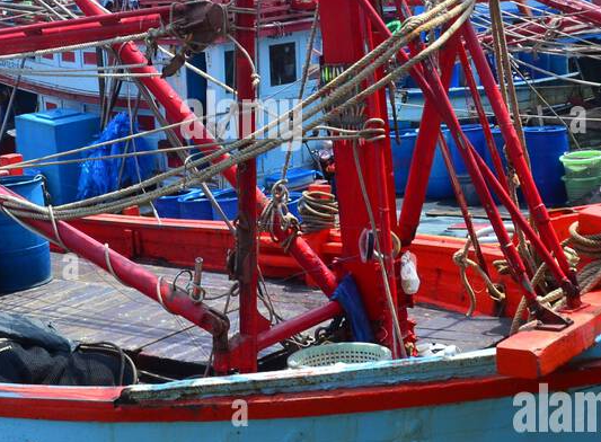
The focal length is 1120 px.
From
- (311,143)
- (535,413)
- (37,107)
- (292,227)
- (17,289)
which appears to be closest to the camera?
(535,413)

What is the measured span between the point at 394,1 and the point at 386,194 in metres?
1.02

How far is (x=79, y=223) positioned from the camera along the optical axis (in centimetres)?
966

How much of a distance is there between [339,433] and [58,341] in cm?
226

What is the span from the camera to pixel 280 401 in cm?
535

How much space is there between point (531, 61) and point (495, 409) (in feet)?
56.1

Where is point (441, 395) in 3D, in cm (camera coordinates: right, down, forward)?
(65, 80, 524)

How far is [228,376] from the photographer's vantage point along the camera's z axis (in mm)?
5683

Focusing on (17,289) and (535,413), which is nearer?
(535,413)

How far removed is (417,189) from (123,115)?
29.2ft

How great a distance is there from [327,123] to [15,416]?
2.21 m

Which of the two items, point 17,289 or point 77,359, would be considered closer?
point 77,359

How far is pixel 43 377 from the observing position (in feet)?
20.8

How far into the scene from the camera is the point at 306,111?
530 centimetres

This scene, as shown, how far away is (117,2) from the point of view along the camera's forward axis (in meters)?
15.4

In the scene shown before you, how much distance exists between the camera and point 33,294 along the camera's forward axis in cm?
850

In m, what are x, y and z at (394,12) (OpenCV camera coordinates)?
(0.66, -1.47, 7.88)

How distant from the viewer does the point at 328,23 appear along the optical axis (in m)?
5.95

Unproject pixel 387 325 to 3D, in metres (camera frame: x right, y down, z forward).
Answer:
(0.47, 0.56, 6.12)

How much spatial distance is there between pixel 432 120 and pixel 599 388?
167 centimetres

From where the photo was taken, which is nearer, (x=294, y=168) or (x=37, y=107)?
(x=294, y=168)

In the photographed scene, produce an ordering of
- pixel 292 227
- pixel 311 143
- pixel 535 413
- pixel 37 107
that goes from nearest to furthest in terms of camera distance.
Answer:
pixel 535 413, pixel 292 227, pixel 311 143, pixel 37 107

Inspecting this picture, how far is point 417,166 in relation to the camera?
6369 millimetres
